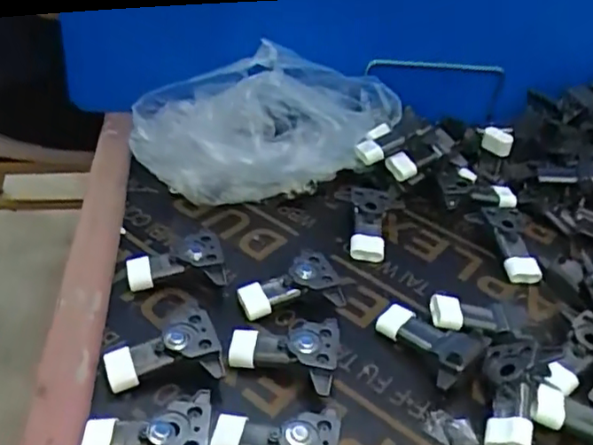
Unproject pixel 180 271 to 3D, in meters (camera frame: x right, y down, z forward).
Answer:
(-0.079, 0.034, 0.408)

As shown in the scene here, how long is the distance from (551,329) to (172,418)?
27.5cm

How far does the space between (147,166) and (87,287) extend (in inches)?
5.23

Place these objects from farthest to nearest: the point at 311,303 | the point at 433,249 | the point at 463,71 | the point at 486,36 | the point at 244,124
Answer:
1. the point at 463,71
2. the point at 486,36
3. the point at 433,249
4. the point at 244,124
5. the point at 311,303

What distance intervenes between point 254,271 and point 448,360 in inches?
5.79

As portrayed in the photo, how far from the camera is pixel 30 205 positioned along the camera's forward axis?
1143 mm

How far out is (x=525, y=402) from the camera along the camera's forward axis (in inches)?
14.14

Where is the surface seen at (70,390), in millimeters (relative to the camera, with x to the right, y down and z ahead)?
(-126, 94, 330)

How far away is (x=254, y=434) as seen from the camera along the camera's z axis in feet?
1.047

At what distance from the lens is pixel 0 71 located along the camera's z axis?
90.0cm

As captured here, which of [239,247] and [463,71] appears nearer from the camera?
[239,247]

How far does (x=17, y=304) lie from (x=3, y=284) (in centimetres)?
5.3

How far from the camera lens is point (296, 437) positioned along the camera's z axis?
1.024 feet

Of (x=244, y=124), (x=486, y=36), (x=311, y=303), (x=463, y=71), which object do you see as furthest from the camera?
(x=463, y=71)

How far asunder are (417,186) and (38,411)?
37.1 cm

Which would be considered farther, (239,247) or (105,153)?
(105,153)

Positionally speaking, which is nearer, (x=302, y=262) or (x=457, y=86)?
(x=302, y=262)

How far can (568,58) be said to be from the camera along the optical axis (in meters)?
0.746

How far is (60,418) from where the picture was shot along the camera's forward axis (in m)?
0.315

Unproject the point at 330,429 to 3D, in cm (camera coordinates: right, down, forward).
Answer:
(1.8, 10.9, 31.6)

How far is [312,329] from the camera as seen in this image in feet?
1.231

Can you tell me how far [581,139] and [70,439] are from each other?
541 millimetres

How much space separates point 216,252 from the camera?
415mm
